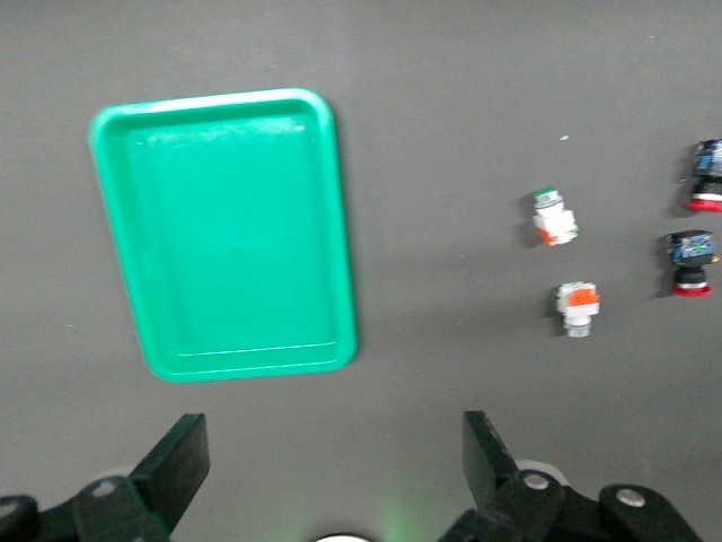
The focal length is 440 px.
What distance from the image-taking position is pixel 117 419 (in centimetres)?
60.3

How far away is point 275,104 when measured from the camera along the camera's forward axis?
0.469 metres

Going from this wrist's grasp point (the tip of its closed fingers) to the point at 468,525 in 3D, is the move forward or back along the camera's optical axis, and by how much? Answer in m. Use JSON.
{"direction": "back", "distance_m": 0.081}

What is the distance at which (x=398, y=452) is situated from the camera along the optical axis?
61.6 centimetres

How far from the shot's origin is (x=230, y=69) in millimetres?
478

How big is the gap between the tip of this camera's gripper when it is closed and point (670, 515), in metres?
0.105

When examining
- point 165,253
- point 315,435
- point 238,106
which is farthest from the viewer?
point 315,435

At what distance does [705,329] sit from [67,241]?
81.7 centimetres

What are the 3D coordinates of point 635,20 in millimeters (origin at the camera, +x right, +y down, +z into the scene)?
(290, -273, 464)

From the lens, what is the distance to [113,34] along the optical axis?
0.469 m

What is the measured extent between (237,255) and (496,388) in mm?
382

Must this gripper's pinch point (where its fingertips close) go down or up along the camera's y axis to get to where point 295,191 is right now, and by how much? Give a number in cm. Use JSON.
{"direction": "up", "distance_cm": 16.1}

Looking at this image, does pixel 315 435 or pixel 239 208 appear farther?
pixel 315 435

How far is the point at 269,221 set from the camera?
0.524 m

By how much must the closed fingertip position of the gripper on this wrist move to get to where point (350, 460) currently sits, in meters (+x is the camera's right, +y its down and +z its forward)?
(-0.010, 0.200, 0.455)

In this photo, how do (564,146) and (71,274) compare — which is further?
(71,274)

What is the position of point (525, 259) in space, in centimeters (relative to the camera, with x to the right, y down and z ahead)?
(19.8, -2.1, 53.8)

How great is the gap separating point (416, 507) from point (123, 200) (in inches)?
22.62

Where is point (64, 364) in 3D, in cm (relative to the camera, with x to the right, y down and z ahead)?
(-40.1, 11.8, 57.9)

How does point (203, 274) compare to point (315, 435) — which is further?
point (315, 435)

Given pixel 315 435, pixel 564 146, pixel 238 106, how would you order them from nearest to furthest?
pixel 238 106
pixel 564 146
pixel 315 435

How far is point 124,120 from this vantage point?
1.558ft

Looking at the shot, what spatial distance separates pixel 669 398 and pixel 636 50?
445 mm

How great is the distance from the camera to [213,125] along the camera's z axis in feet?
1.620

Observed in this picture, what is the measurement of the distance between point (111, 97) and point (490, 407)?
1.979 ft

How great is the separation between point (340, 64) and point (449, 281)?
28.1 centimetres

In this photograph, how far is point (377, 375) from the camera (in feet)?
1.909
